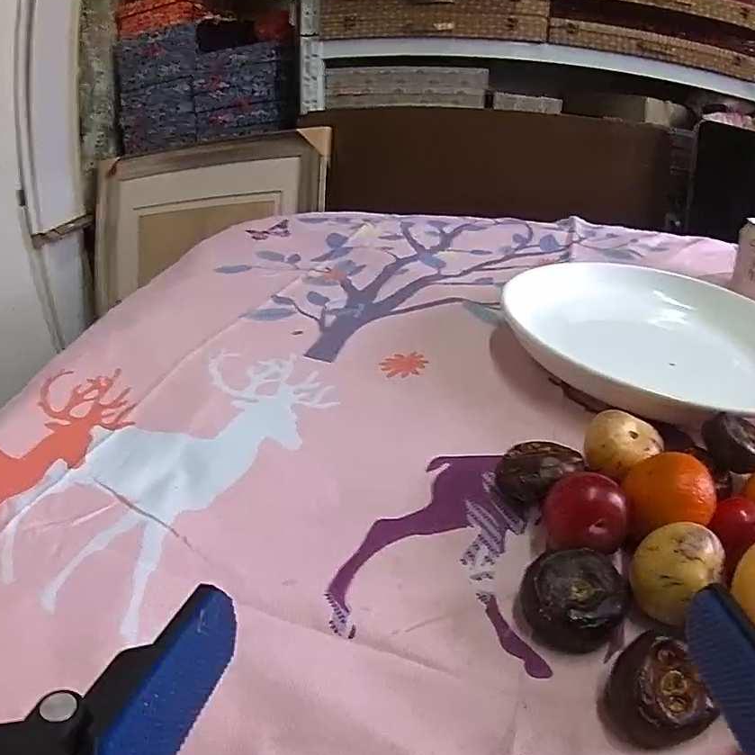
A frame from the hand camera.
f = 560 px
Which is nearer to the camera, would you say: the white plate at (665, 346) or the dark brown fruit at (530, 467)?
The dark brown fruit.
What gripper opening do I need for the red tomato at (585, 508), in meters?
Approx. 0.036 m.
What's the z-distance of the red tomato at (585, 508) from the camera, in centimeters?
Approx. 22.1 cm.
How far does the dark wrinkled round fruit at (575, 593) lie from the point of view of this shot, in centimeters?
Approx. 19.8 cm.
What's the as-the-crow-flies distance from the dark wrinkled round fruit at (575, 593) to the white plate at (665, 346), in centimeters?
Approx. 27.5 cm.
